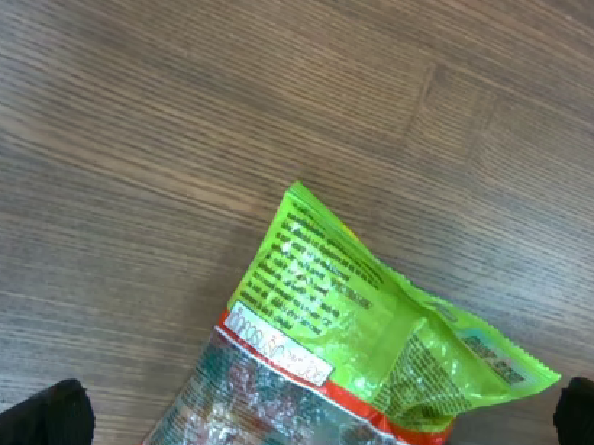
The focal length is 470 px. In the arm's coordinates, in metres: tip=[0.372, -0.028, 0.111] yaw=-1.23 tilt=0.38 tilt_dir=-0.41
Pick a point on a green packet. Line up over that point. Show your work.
Green packet: pixel (346, 361)
Where the gripper would land: (256, 274)
Offset right in the image ~ 0.033 m
Offset up in the image ~ -0.033 m
Image right, in the arm's axes = (cos(yaw), sin(yaw)) = (cos(-1.23), sin(-1.23)) = (0.334, -0.942)
Image up, in the arm's axes = (-sin(yaw), cos(yaw)) = (0.942, 0.334)
Move = offset right * image right + offset up * image up = 0.033 * (0.334, -0.942) + (-0.033) * (0.942, 0.334) = (-0.020, -0.042) m
Goal = tip + move = (0.372, -0.028) + (-0.020, -0.042) = (0.352, -0.070) m
Distance to move = sqrt((-0.020)**2 + (-0.042)**2) = 0.047 m
Lined up already (within 0.02 m)? 0.047 >= 0.02, so no
